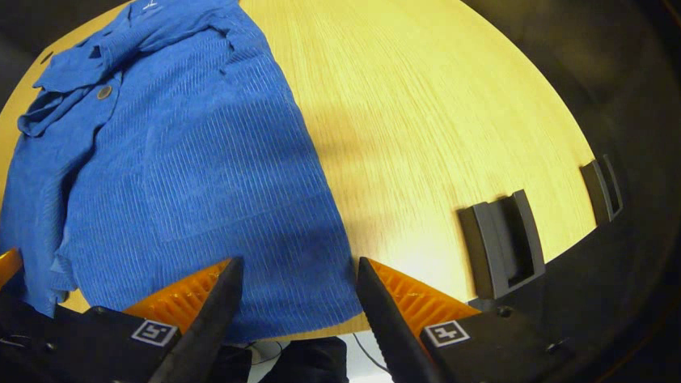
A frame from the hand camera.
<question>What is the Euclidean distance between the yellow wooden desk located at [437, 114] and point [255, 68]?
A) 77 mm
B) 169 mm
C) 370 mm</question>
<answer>B)</answer>
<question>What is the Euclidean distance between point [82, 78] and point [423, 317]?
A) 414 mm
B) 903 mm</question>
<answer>A)</answer>
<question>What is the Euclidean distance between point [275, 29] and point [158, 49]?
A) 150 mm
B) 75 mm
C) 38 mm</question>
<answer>A)</answer>
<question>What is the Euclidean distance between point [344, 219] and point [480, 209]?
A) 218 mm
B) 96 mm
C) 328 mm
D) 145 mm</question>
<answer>B)</answer>
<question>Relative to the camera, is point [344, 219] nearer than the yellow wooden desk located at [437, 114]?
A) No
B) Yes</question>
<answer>B)</answer>
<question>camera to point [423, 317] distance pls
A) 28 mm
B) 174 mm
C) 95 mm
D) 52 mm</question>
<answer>C)</answer>
